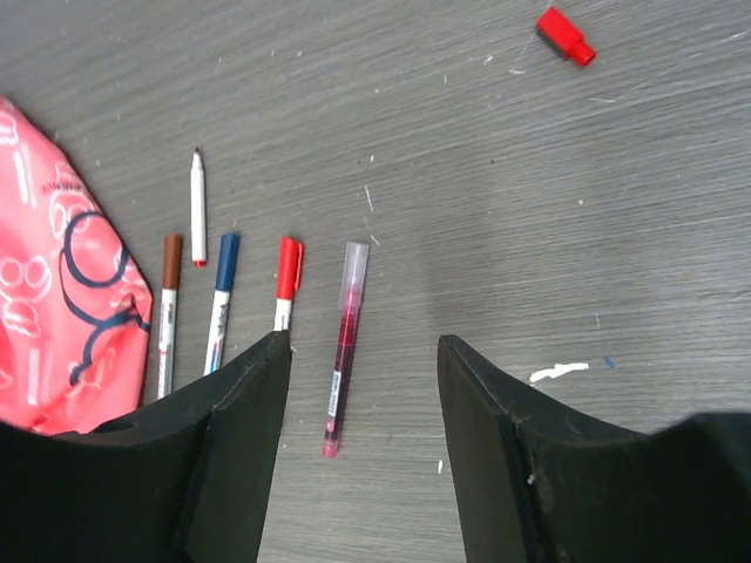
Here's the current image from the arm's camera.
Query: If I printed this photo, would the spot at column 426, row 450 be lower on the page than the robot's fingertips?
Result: Yes
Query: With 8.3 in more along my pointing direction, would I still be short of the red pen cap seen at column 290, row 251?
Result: No
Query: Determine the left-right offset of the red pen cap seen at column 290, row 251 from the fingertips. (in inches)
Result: 2.0 in to the left
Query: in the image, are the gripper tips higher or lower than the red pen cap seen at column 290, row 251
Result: Lower
